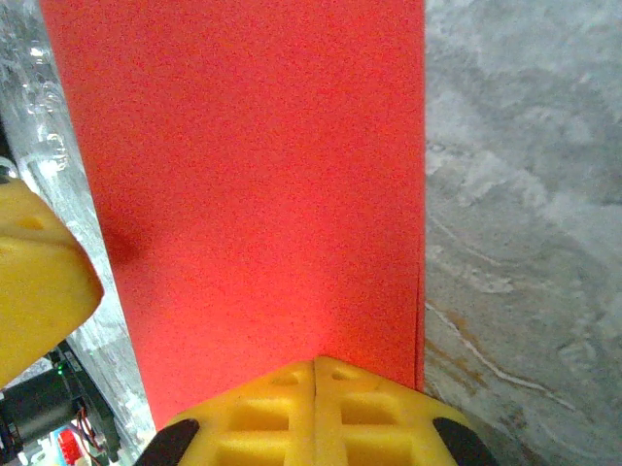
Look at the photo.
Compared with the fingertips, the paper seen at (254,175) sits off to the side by 14 millimeters to the left.
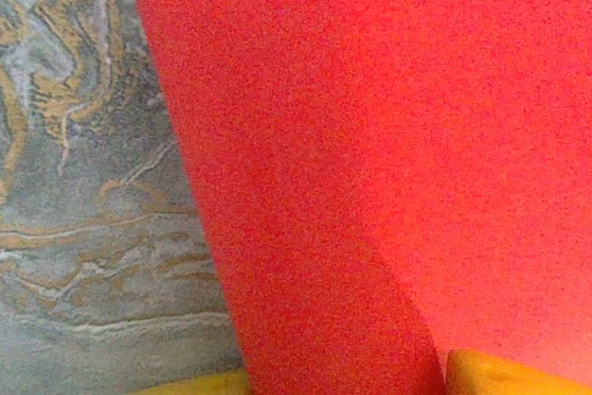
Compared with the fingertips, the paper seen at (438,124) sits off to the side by 14 millimeters to the right.
